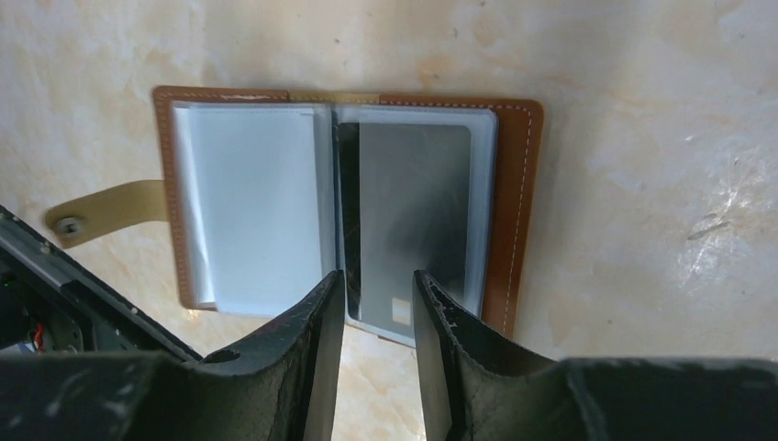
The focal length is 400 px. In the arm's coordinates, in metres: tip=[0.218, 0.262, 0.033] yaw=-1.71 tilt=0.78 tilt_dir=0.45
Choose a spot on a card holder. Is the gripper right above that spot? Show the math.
Card holder: pixel (227, 243)
Spot straight below the gripper: (390, 270)
Offset right in the image ≈ -0.073 m
Offset up in the image ≈ 0.004 m
Image right, in the arm's axes = (cos(yaw), sin(yaw)) = (cos(-1.71), sin(-1.71)) = (-0.139, -0.990)
Image up, in the arm's axes = (-sin(yaw), cos(yaw)) = (0.990, -0.139)
Move = offset right × image right + offset up × image up = -0.073 × (-0.139, -0.990) + 0.004 × (0.990, -0.139) = (0.014, 0.072) m
Goal = tip + move = (0.218, 0.262) + (0.014, 0.072) = (0.232, 0.334) m
Length of the move = √(0.014² + 0.072²) = 0.073 m
Lined up (within 0.02 m)? 0.073 ≥ 0.02, so no
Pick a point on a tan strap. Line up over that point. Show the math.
Tan strap: pixel (125, 206)
Spot straight below the gripper: (390, 270)
Offset right in the image ≈ -0.124 m
Offset up in the image ≈ 0.018 m
Image right, in the arm's axes = (cos(yaw), sin(yaw)) = (cos(-1.71), sin(-1.71)) = (-0.139, -0.990)
Image up, in the arm's axes = (-sin(yaw), cos(yaw)) = (0.990, -0.139)
Move = offset right × image right + offset up × image up = -0.124 × (-0.139, -0.990) + 0.018 × (0.990, -0.139) = (0.035, 0.120) m
Goal = tip + move = (0.218, 0.262) + (0.035, 0.120) = (0.253, 0.382) m
Length of the move = √(0.035² + 0.120²) = 0.125 m
Already lined up (within 0.02 m)? 0.125 ≥ 0.02, so no
